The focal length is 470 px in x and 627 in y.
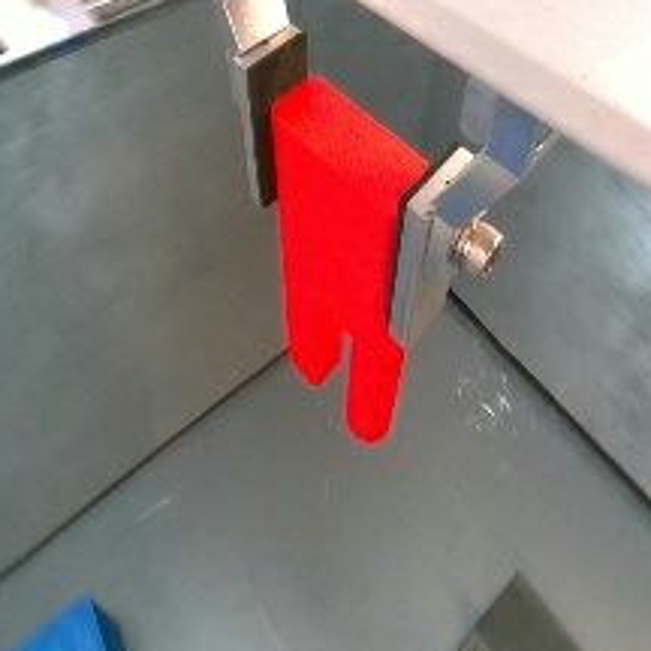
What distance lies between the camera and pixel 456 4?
74 millimetres

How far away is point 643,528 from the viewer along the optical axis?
337mm

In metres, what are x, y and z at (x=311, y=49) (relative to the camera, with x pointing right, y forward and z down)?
(-0.011, 0.385, -0.169)

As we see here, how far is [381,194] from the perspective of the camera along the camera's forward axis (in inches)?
4.70

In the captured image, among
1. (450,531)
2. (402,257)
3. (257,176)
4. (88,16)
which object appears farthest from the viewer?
(88,16)

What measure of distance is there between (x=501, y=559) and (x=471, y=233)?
27.0 centimetres

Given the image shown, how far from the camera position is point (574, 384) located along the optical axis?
1.202ft

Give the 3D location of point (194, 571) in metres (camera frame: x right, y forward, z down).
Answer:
(-0.088, 0.312, 0.124)

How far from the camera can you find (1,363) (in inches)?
11.49

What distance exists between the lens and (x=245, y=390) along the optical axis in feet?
1.243

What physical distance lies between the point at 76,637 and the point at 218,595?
8.7 cm

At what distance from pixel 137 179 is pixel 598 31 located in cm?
31.5

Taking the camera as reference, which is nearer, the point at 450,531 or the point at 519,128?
the point at 519,128

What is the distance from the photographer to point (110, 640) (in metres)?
0.259

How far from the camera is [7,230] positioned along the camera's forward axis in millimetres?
290

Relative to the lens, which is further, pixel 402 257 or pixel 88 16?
pixel 88 16

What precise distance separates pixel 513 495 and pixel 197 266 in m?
0.266

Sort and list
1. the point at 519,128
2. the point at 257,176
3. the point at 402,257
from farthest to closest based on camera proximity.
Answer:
the point at 257,176, the point at 402,257, the point at 519,128

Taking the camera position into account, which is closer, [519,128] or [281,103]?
[519,128]

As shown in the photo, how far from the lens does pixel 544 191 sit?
15.31 inches

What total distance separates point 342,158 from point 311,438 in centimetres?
25.5

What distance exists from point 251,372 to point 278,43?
26.6 centimetres

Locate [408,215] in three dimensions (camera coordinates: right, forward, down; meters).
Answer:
(0.019, 0.110, -0.019)
